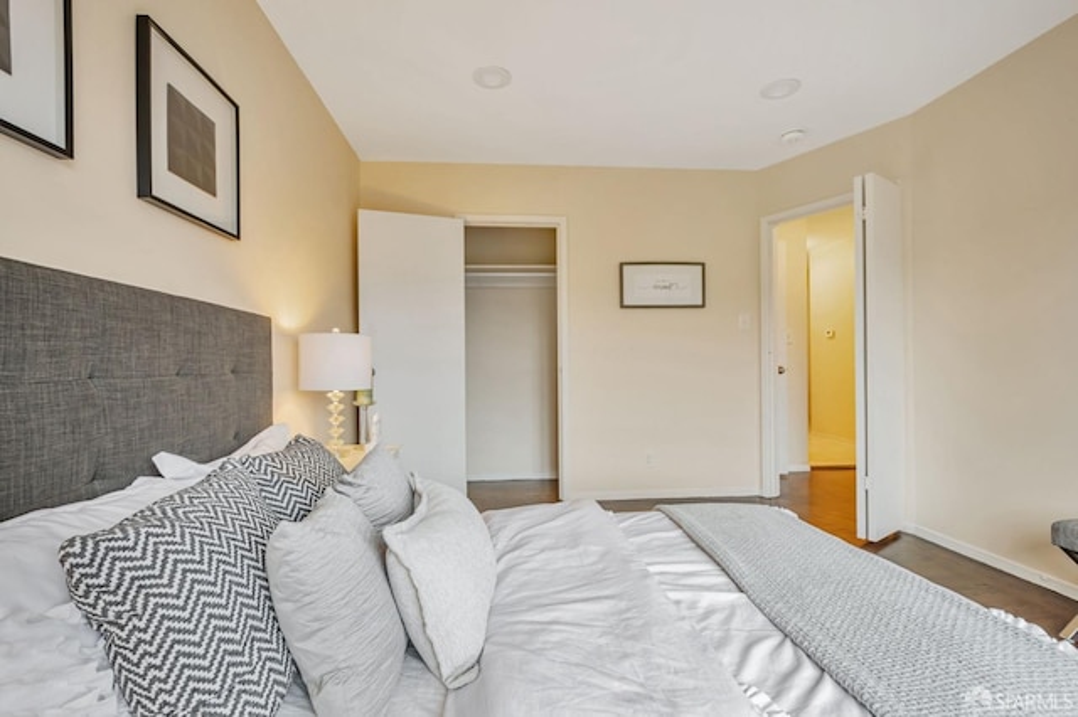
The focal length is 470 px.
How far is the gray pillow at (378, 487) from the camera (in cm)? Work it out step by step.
Opposite edges: (358, 464), (407, 517)
Actual span ~ 17.5 cm
Span in the image = sqrt((407 - 358)**2 + (517 - 464)**2) = 72 px
Distance = focal length * actual span / span in the image = 470 * 17.5 / 72 = 114.2 cm
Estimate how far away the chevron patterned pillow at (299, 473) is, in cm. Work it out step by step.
Opposite edges: (249, 455), (301, 519)
Actual span ~ 18.3 cm
Span in the image = sqrt((301 - 249)**2 + (519 - 455)**2) = 82 px
Distance = focal length * actual span / span in the image = 470 * 18.3 / 82 = 104.9 cm
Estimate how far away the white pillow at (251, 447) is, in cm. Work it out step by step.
Opposite edges: (155, 468), (294, 435)
Actual span ~ 34.7 cm
Span in the image = sqrt((294 - 155)**2 + (468 - 435)**2) = 143 px
Distance = focal length * actual span / span in the image = 470 * 34.7 / 143 = 114.0 cm
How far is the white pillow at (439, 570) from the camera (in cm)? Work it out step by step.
Opposite edges: (419, 476), (463, 685)
Actual span ~ 38.6 cm
Span in the image = sqrt((463 - 419)**2 + (685 - 476)**2) = 214 px
Distance = focal length * actual span / span in the image = 470 * 38.6 / 214 = 84.8 cm
